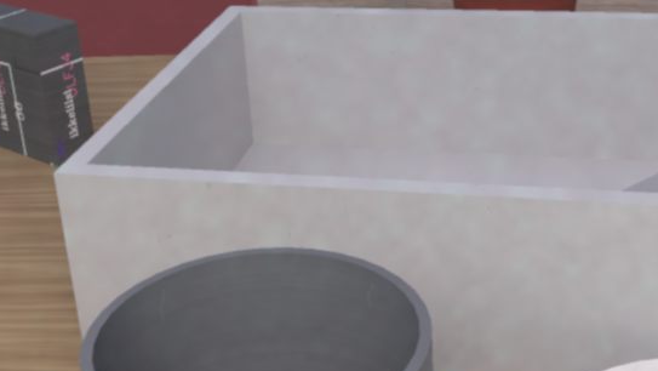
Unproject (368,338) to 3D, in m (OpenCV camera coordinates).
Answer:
(0.011, 0.042, 0.319)

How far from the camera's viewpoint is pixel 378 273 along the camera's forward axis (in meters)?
0.306

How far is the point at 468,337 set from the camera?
39.6 centimetres

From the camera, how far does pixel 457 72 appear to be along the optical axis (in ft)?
1.832

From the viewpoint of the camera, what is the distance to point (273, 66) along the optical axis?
581mm

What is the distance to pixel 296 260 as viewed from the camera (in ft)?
1.048

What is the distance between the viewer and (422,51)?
1.831 ft

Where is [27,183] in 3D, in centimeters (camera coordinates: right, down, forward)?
(-15.2, -0.1, 58.1)

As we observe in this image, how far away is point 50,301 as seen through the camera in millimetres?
475

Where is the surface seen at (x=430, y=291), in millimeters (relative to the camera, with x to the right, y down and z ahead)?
(35, 36, 392)

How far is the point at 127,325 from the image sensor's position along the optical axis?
0.304 metres

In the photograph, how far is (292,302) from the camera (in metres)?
0.326
